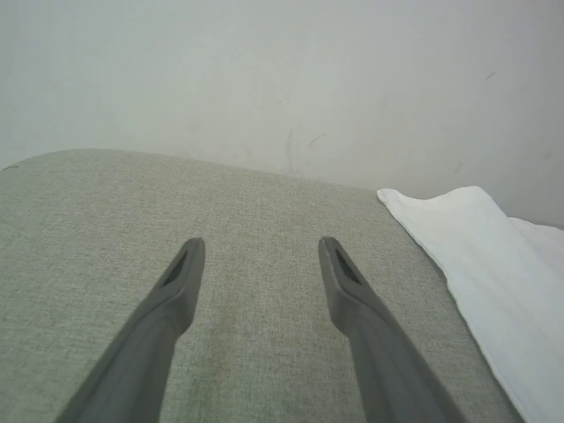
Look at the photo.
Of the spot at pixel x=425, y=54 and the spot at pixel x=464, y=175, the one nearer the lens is the spot at pixel x=425, y=54.
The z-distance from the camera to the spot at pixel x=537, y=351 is fifteen centimetres.
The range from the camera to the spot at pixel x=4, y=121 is forty-three centimetres.
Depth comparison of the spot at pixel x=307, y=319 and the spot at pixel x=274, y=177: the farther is the spot at pixel x=274, y=177.
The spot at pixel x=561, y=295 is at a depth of eighteen centimetres.
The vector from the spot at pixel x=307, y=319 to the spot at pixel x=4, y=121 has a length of fifty-eight centimetres.
